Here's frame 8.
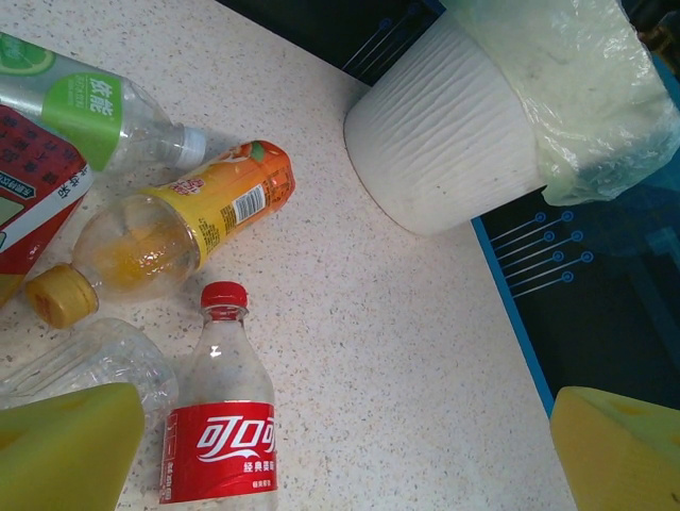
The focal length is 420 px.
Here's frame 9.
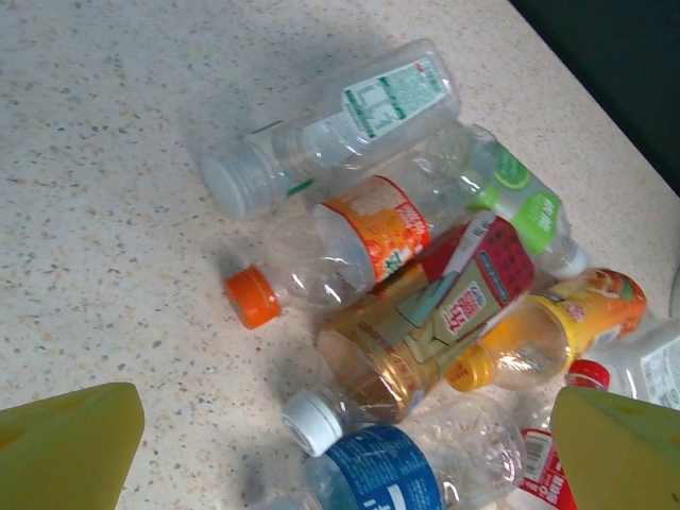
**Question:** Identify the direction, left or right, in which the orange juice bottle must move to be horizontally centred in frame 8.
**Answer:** right

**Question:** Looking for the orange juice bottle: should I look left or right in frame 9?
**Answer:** right

